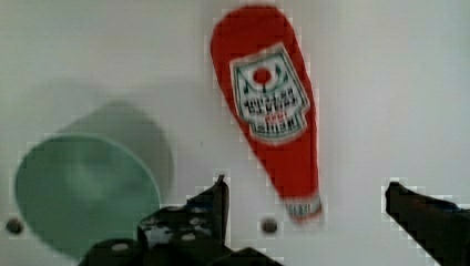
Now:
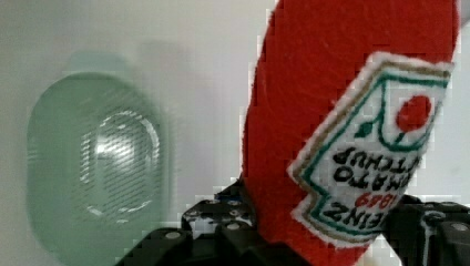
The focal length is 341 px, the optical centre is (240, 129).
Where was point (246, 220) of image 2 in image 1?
on the gripper
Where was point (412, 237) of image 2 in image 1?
on the gripper
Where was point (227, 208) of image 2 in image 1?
on the gripper
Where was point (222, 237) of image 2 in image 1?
on the gripper
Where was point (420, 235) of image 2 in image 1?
on the gripper
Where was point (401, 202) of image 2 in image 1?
on the gripper
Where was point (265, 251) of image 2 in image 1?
on the gripper
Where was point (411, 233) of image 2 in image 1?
on the gripper
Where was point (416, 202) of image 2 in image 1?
on the gripper
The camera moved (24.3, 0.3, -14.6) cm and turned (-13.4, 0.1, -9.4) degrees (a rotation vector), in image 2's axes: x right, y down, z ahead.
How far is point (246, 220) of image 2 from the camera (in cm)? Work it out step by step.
Same point in image 1: it moves with the camera, so can't triangulate
Depth by eye ≈ 11.6 cm
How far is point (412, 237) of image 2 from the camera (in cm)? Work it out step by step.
Same point in image 1: it moves with the camera, so can't triangulate
Depth by eye ≈ 12.4 cm
